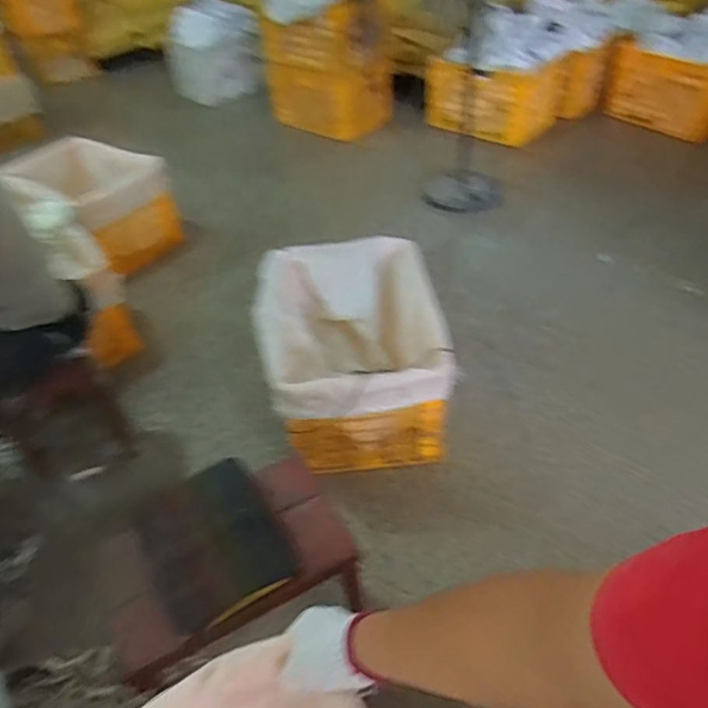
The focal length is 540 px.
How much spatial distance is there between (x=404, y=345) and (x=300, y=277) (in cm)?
46.0

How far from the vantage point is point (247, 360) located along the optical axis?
85.49 inches

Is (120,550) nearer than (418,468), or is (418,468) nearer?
(120,550)

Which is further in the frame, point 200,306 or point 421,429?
point 200,306

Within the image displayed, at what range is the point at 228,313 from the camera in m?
2.472

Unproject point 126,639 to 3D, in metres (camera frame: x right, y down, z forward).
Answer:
(-0.460, 0.578, 1.101)

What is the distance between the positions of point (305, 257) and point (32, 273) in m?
0.827

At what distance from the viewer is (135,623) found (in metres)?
1.112

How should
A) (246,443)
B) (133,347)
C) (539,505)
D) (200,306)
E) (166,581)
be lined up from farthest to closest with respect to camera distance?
(200,306) > (133,347) > (246,443) > (539,505) > (166,581)

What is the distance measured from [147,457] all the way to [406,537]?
898mm

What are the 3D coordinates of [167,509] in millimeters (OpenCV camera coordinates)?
(-397, 332, 1160)

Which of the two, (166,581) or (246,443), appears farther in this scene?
(246,443)

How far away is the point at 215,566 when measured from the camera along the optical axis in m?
1.120

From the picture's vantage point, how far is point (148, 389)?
79.10 inches

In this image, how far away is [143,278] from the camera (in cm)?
236.0

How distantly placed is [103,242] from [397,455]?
73.77 inches

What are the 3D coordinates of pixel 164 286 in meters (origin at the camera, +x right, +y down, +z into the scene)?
(-0.834, -0.296, 2.396)

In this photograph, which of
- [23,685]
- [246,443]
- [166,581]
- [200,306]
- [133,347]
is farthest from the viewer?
[200,306]

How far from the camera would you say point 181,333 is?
7.697 ft

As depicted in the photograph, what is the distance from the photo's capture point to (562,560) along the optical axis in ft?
5.216

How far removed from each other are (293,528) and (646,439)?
1.326m

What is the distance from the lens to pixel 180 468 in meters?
1.819

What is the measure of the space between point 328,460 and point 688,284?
186.1 centimetres
